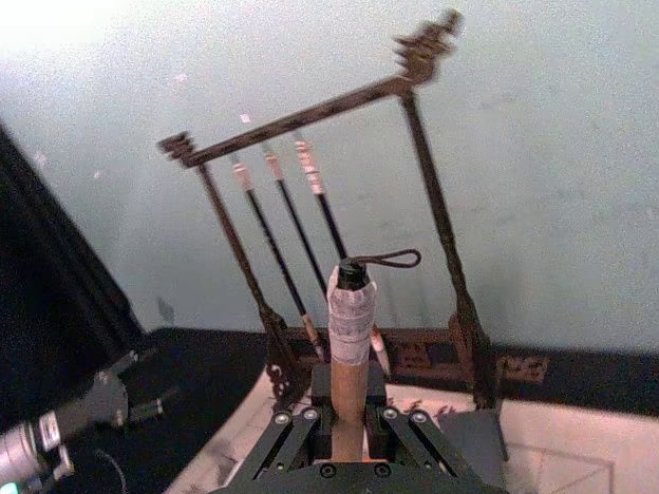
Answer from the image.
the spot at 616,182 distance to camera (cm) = 37.1
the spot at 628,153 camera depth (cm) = 35.5
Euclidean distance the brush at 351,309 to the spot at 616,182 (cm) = 36.7
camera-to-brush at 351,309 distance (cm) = 11.5
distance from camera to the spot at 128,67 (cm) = 62.3
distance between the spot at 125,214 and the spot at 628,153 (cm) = 82.9
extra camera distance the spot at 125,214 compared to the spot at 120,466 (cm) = 26.2
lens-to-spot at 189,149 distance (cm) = 45.5
